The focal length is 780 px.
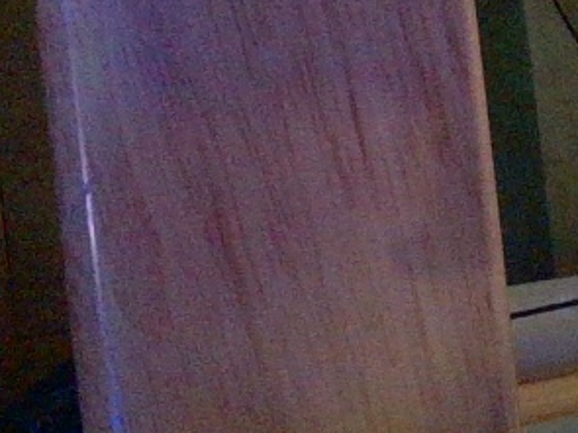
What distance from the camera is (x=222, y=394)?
0.08 m

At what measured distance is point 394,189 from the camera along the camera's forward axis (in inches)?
3.15

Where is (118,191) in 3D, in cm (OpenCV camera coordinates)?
(-1.6, -0.2, 7.6)

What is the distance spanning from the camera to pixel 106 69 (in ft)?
0.25

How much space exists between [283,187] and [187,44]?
0.055 feet

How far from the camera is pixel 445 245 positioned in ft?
0.27

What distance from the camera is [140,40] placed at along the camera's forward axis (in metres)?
0.08

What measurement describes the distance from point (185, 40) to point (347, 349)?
35mm

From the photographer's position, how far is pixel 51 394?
0.285 feet

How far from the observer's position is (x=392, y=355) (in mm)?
80

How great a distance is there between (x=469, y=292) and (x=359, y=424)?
0.70 inches

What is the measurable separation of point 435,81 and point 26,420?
0.180 ft

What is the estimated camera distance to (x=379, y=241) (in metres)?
0.08

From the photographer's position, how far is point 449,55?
81 mm

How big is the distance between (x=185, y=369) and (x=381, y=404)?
0.02 m

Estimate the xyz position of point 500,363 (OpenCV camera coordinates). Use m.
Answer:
(0.023, 0.016, 0.082)

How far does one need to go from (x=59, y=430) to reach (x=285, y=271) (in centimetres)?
3.0

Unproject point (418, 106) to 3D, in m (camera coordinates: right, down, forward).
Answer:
(0.013, -0.011, 0.080)
